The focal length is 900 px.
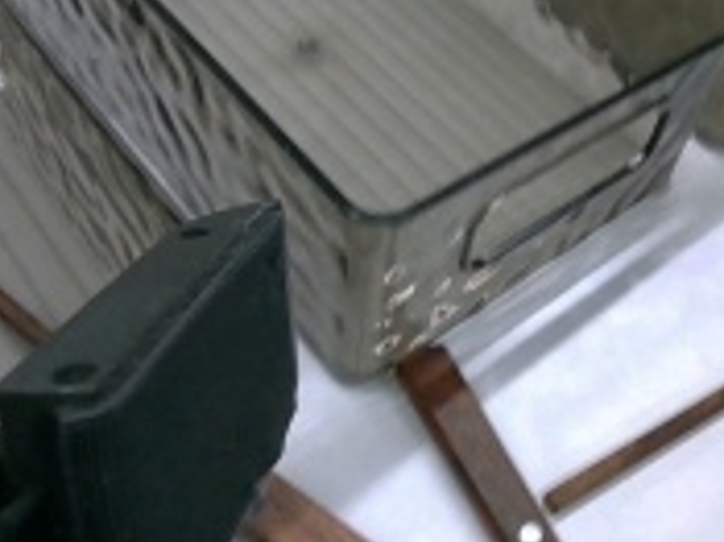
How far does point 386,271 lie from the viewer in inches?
8.66

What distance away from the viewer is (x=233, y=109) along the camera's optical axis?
0.762ft

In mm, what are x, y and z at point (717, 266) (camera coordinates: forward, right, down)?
(298, 124, -1)

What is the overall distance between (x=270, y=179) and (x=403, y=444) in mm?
82

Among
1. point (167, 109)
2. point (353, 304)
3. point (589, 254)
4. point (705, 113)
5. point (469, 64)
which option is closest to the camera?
point (353, 304)

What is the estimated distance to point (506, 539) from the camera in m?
0.231

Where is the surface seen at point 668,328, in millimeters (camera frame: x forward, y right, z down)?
(282, 99, 20)

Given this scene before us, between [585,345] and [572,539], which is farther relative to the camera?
[585,345]

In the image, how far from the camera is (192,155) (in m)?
0.273

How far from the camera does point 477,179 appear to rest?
214 mm

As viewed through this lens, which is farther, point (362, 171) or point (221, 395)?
point (362, 171)

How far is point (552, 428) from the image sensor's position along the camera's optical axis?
260mm

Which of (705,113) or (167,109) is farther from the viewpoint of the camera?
(705,113)

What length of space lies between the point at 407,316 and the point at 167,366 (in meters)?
0.170

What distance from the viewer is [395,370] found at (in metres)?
0.267

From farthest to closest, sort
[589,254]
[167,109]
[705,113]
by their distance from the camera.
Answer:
1. [705,113]
2. [589,254]
3. [167,109]

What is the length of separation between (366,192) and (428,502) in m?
0.108

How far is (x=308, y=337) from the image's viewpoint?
269 millimetres

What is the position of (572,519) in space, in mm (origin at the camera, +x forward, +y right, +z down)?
(244, 57, 67)

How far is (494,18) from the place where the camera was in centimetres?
36.4

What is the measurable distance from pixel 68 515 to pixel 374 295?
158 mm

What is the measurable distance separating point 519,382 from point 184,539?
197 mm
